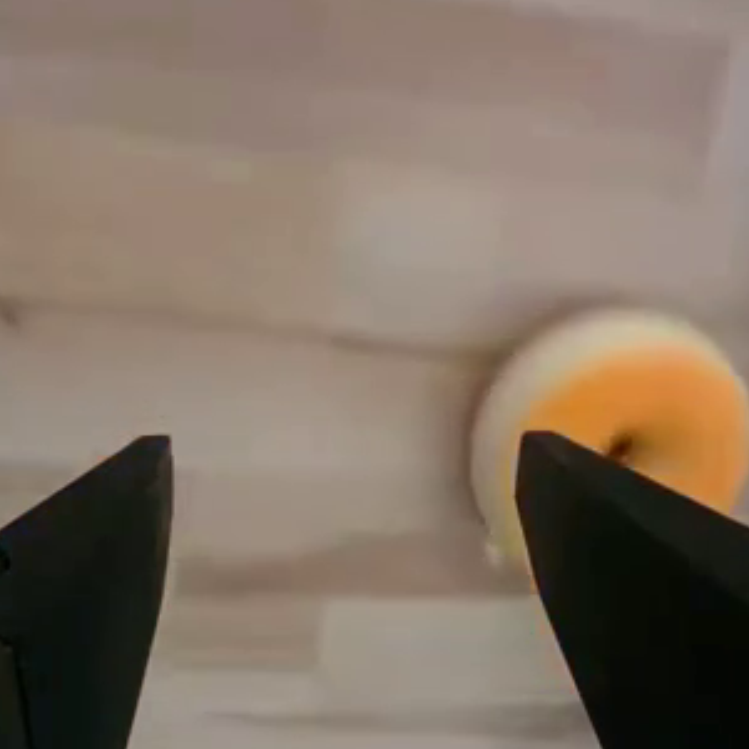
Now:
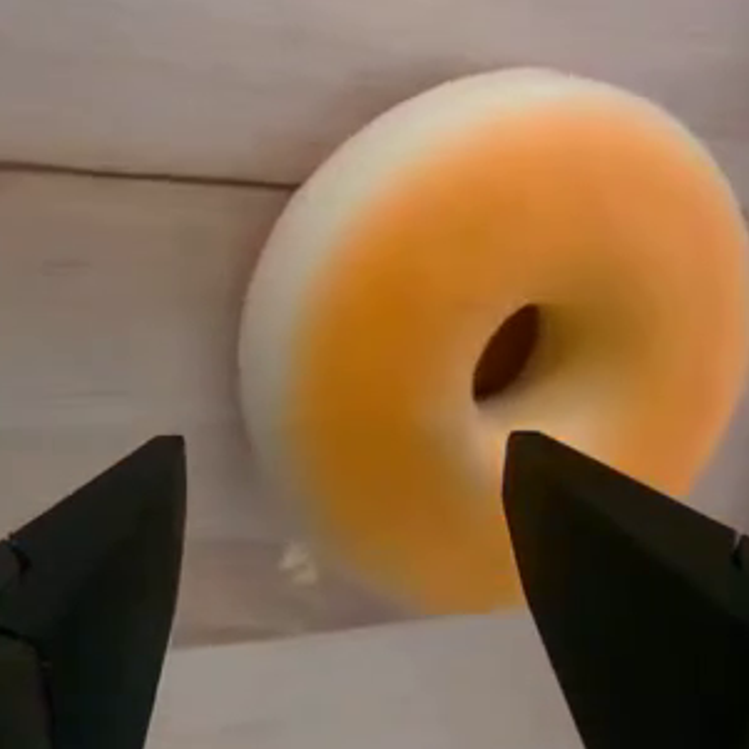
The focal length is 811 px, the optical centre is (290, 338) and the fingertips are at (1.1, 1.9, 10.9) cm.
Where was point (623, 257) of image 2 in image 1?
[674, 411]
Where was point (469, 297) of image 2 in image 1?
[591, 424]
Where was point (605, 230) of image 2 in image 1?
[665, 397]
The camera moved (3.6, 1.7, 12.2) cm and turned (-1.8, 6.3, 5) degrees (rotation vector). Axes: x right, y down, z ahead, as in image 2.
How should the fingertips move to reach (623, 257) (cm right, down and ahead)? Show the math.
Match in image 1: (674, 411)
Lens distortion: small
Without the rotation = (674, 411) rotated by (1.8, -6.3, -5) degrees = (573, 354)
Shift in y = 354 - 257 = 97 px
Pixels from centre = 354 - 338 = 16 px
Depth = (focal length * move down - pixels from centre * move ahead) / shift = (811 * 1.7 - 16 * 12.2) / 97 = (1378.7 - 195.2) / 97 = 1183.5 / 97 = 12.2 cm
Right of the camera = (x - centre x) * depth / focal length = (623 - 290) * 12.2 / 811 = 5.0 cm
Down from the camera = (y - centre y) * depth / focal length = (257 - 338) * 12.2 / 811 = -1.2 cm
From the fingertips = (right, down, depth) - fingertips = (5.0, -1.2, 12.2) - (1.1, 1.9, 10.9) = (3.9, -3.1, 1.3) cm
If I closed now, would that point be between the fingertips? no
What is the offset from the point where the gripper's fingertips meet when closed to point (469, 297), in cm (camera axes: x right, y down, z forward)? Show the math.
Match in image 1: (591, 424)
Lens distortion: small
Without the rotation = (591, 424) rotated by (1.8, -6.3, -5) degrees = (498, 374)
Shift in y = 374 - 297 = 77 px
Pixels from centre = 374 - 338 = 36 px
Depth = (focal length * move down - pixels from centre * move ahead) / shift = (811 * 1.7 - 36 * 12.2) / 77 = (1378.7 - 439.2) / 77 = 939.5 / 77 = 12.2 cm
Right of the camera = (x - centre x) * depth / focal length = (469 - 290) * 12.2 / 811 = 2.7 cm
Down from the camera = (y - centre y) * depth / focal length = (297 - 338) * 12.2 / 811 = -0.6 cm
From the fingertips = (right, down, depth) - fingertips = (2.7, -0.6, 12.2) - (1.1, 1.9, 10.9) = (1.6, -2.5, 1.3) cm
If I closed now, would that point be between the fingertips? no
